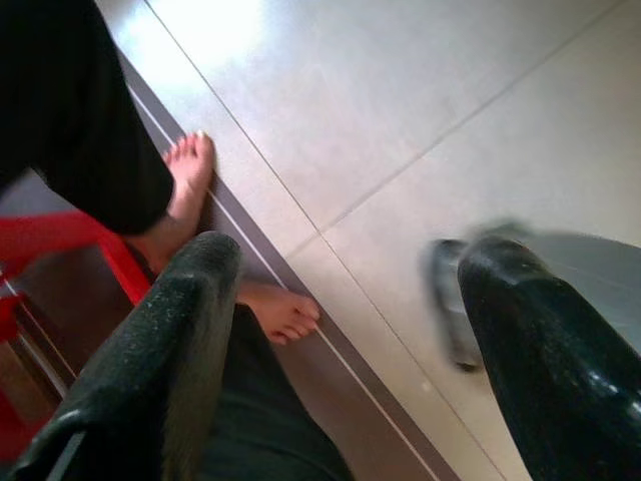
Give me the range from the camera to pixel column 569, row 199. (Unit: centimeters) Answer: Approx. 59.6 cm.
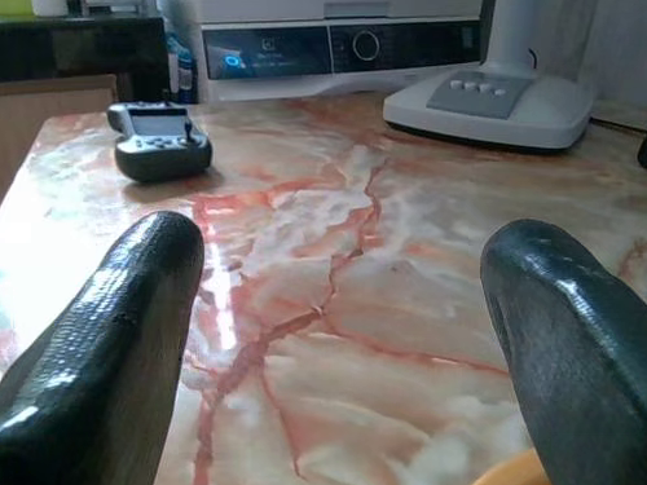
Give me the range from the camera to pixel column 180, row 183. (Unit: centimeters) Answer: Approx. 48.7 cm.
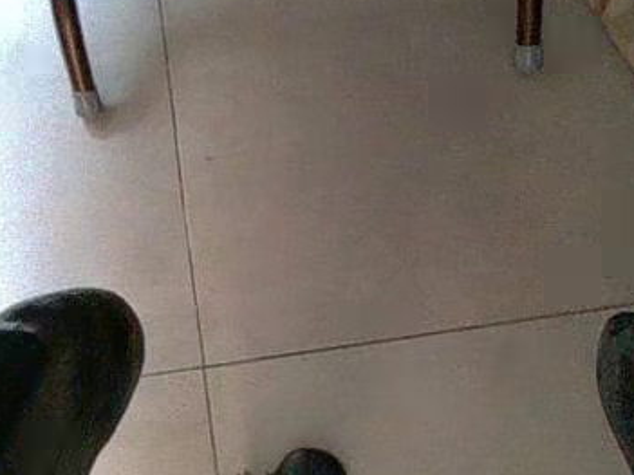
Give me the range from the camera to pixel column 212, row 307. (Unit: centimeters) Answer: Approx. 64.7 cm.
